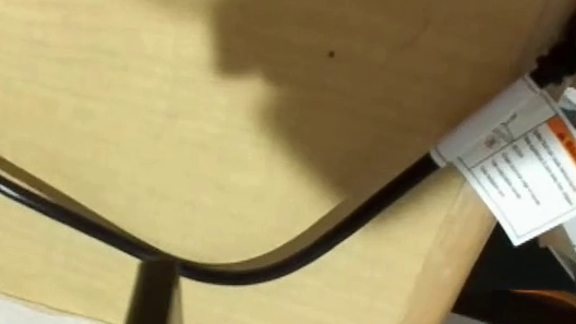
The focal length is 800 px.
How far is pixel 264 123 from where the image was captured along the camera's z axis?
344 mm

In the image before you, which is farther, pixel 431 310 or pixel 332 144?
pixel 431 310

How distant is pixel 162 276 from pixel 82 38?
0.704 ft

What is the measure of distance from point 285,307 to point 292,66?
0.135m

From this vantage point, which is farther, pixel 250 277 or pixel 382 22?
pixel 250 277

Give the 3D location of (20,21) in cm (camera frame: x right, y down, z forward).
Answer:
(-11.3, -5.9, 33.7)

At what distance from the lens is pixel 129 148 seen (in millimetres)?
364

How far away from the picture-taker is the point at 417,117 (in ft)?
1.087

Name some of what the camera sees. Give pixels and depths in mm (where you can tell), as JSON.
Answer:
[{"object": "white tag", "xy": [536, 174], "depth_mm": 327}, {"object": "black cable", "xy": [61, 213]}]

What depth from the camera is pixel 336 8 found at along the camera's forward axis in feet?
1.022

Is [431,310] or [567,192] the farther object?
[431,310]

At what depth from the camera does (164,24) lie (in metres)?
0.328

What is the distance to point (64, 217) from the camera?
1.261 feet

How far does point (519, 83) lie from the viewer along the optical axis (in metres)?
0.314

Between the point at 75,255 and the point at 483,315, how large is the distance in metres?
0.932

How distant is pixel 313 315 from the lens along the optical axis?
40.1 centimetres

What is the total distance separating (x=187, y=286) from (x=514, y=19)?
8.08 inches

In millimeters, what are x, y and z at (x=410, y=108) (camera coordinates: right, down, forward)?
(49, -21, 329)
